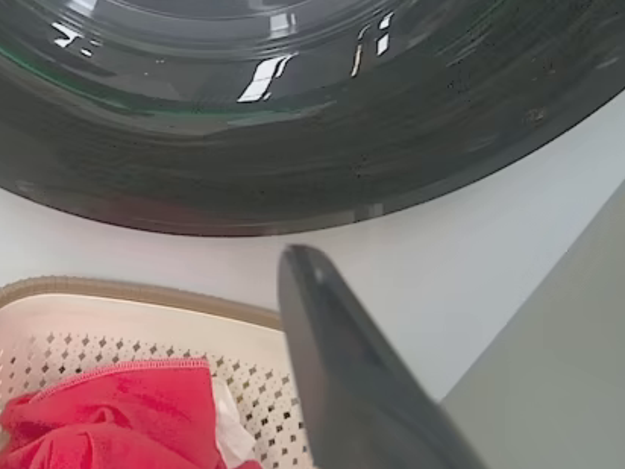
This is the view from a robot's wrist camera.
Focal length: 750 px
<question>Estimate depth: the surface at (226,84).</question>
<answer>The depth is 38.7 centimetres.</answer>
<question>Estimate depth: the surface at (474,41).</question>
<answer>The depth is 36.6 centimetres.</answer>
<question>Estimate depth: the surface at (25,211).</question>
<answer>The depth is 44.6 centimetres.</answer>
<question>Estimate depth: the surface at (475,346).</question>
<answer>The depth is 56.7 centimetres.</answer>
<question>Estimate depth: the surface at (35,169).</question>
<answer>The depth is 38.5 centimetres.</answer>
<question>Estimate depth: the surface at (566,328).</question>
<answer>The depth is 84.6 centimetres.</answer>
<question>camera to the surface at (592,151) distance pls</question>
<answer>It's about 45.2 centimetres away.</answer>
